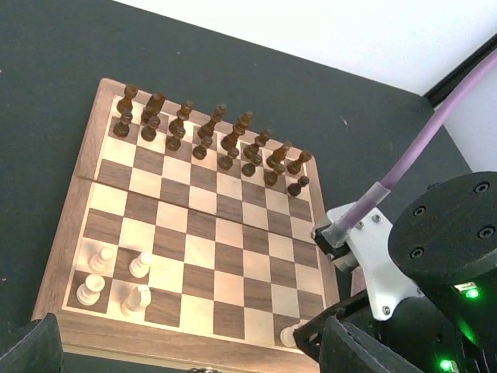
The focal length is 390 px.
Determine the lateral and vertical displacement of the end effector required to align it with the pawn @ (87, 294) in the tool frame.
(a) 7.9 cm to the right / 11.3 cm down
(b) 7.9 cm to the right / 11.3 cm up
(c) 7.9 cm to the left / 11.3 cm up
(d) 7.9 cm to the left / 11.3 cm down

d

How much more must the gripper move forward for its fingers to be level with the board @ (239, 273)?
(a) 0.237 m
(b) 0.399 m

a

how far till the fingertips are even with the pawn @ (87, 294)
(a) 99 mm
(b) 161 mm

b

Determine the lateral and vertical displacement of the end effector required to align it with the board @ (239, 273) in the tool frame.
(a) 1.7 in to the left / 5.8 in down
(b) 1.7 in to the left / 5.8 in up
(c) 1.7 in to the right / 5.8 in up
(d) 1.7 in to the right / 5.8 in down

d

